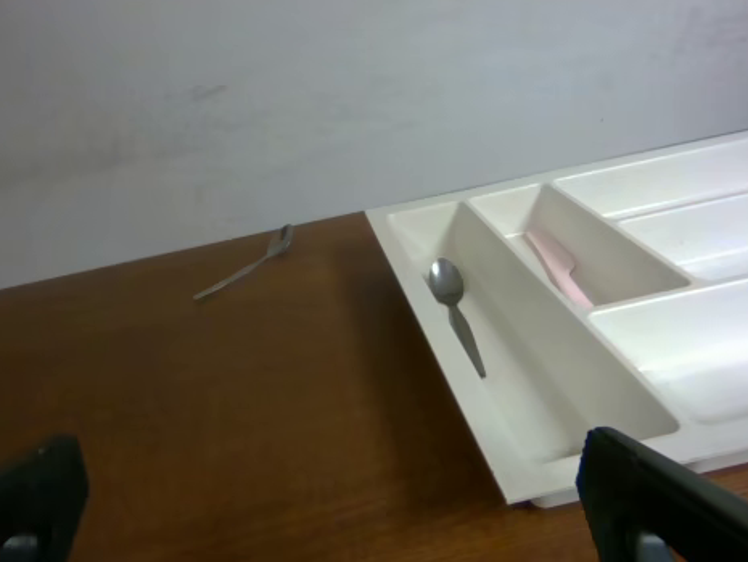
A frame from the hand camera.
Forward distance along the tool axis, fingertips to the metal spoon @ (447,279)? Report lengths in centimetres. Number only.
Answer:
35.2
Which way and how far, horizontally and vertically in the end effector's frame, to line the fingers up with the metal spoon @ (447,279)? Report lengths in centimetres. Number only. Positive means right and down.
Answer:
[10.1, 14.1]
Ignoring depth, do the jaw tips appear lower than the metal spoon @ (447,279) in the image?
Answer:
yes
